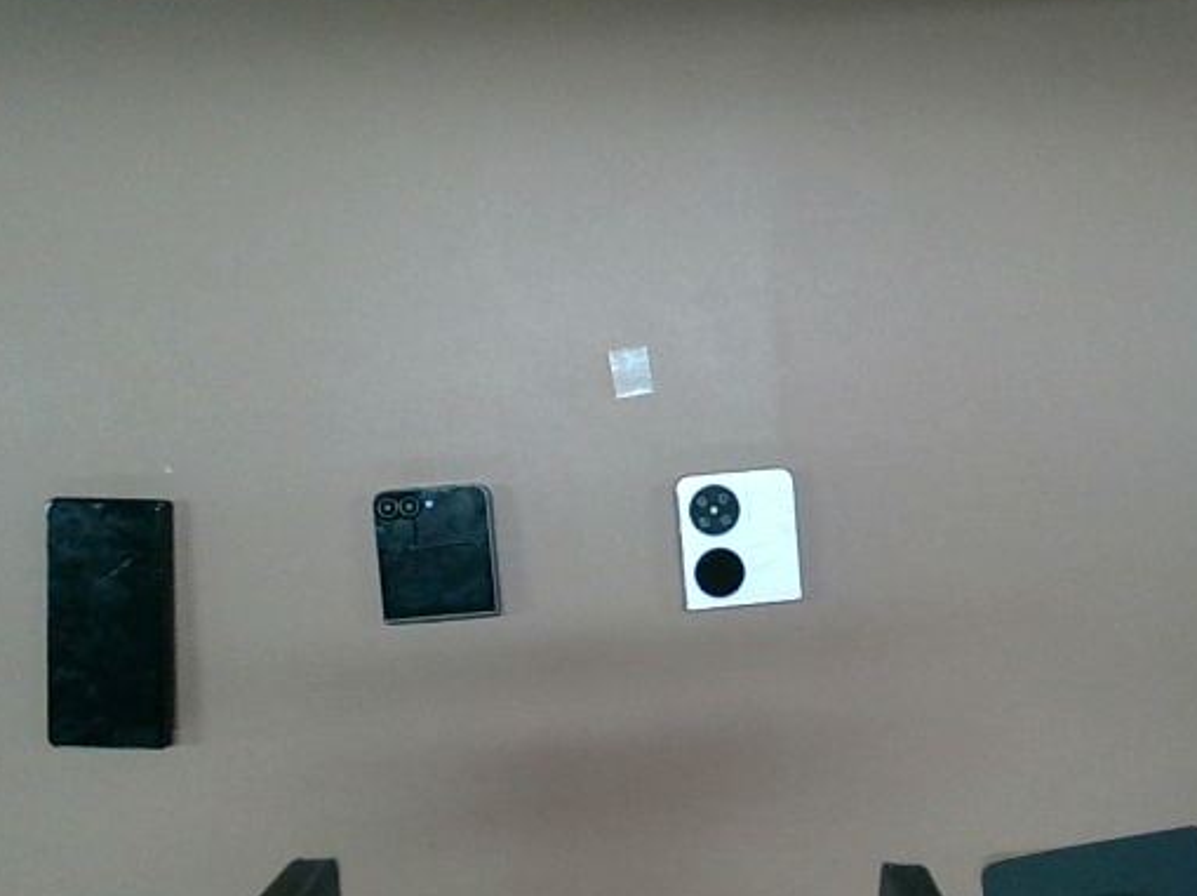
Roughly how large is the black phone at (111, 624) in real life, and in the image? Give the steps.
Real size ≈ 15.5 cm
Edge pixels: (111, 499), (111, 746)
Size in the image = 746 − 499 = 247 px
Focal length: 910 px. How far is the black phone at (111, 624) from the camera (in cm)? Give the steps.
Depth = focal length × real size / size in the image = 910 × 15.5 / 247 = 57.1 cm
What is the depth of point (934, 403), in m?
0.589
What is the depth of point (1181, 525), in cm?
60.6
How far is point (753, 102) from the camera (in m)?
0.566
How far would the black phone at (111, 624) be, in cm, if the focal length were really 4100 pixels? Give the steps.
Depth = focal length × real size / size in the image = 4100 × 15.5 / 247 = 257.3 cm
